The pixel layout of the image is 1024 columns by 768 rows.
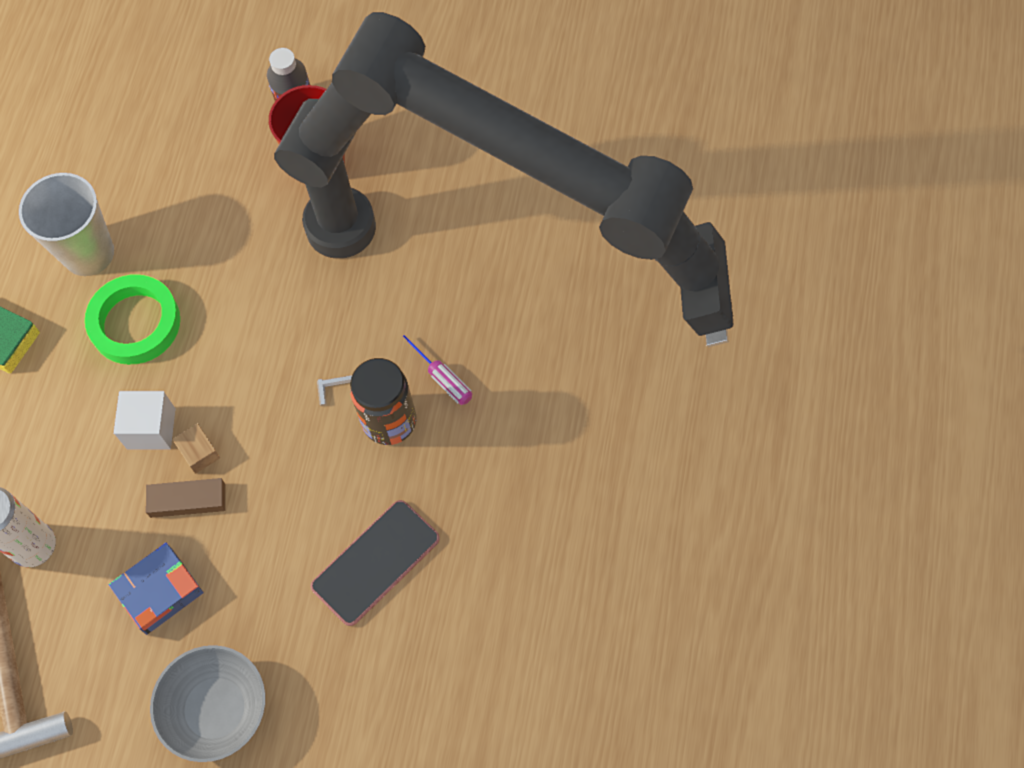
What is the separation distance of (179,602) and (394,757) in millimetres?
290

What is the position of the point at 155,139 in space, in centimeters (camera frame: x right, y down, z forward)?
(-45.6, -31.3, 178.9)

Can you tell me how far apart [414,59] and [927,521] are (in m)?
0.756

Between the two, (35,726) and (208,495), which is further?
(208,495)

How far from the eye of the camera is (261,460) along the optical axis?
161.1 centimetres

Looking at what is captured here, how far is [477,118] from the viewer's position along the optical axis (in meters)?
1.305

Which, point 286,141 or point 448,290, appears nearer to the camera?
point 286,141

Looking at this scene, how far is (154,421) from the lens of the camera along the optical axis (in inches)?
62.18

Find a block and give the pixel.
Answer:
(185,497)

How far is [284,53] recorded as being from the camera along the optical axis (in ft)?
5.613

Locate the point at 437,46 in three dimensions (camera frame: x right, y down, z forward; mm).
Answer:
(-97, -442, 1830)

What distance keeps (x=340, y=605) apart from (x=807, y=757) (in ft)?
1.714

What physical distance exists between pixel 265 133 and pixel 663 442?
2.133 feet

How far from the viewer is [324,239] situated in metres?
1.682

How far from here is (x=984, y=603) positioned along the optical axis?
4.968ft

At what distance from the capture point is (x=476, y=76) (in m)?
1.809

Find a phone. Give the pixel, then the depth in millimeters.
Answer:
(375, 562), 1550 millimeters

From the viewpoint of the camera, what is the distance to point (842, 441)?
159.3cm
